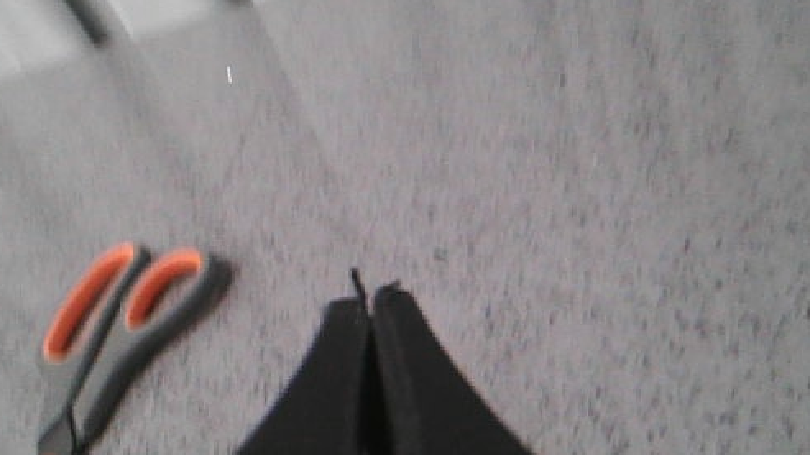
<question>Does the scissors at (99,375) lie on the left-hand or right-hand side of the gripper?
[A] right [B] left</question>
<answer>B</answer>
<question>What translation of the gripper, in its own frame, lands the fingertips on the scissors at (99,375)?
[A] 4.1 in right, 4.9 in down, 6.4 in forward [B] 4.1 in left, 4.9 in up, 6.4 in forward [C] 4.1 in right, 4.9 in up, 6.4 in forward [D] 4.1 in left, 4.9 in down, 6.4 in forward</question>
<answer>D</answer>
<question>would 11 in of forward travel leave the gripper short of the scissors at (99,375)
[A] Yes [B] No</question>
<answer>B</answer>
